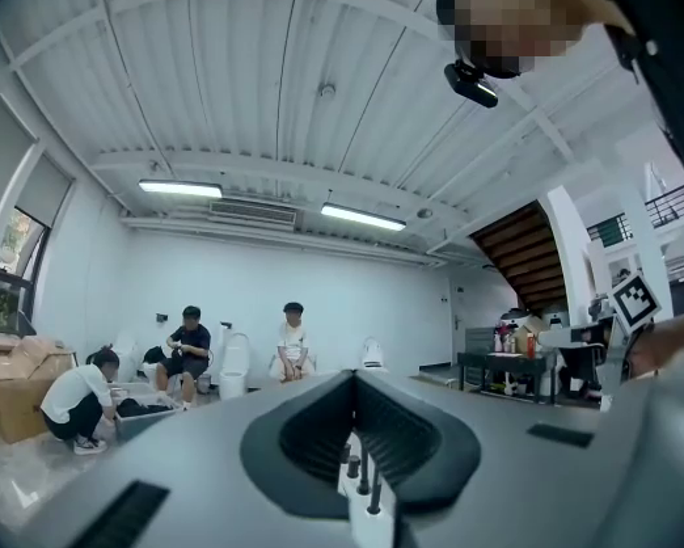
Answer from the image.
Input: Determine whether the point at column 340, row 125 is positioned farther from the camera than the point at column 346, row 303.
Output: no
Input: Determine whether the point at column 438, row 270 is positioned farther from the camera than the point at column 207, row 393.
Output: yes
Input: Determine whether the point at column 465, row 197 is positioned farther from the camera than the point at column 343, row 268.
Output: no
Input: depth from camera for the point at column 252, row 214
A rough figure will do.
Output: ~2.6 m
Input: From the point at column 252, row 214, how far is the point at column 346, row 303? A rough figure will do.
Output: ~2.1 m
